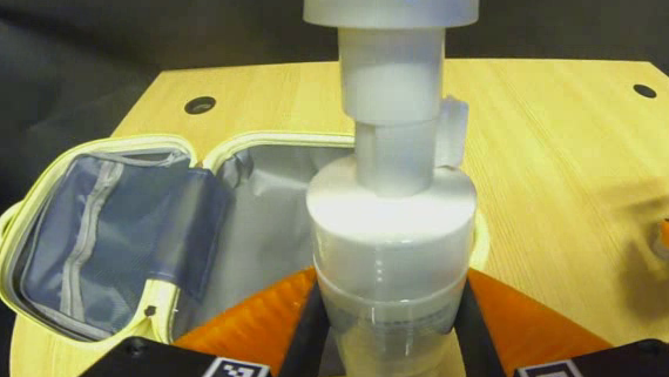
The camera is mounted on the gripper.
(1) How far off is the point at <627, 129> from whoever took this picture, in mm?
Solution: Approximately 492 mm.
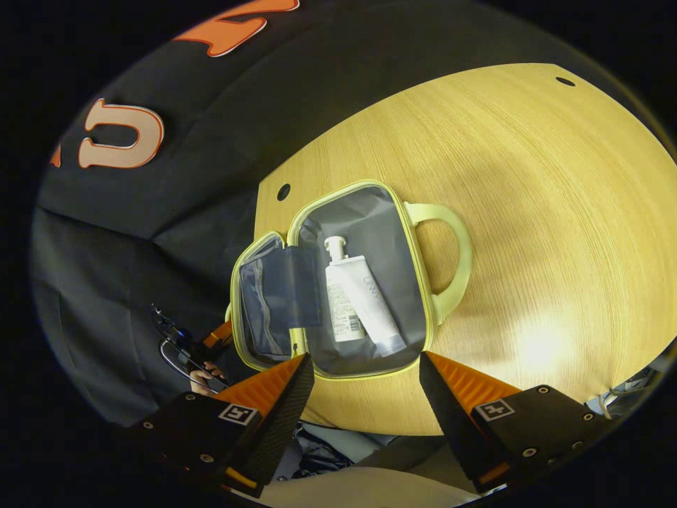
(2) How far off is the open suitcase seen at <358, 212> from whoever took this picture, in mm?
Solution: Approximately 364 mm.
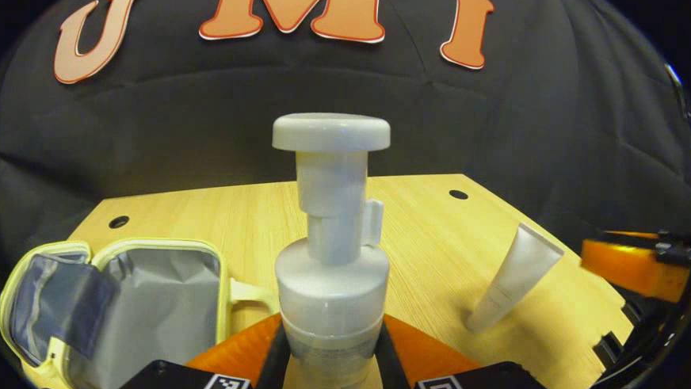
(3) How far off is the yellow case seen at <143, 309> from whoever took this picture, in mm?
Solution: Approximately 237 mm.
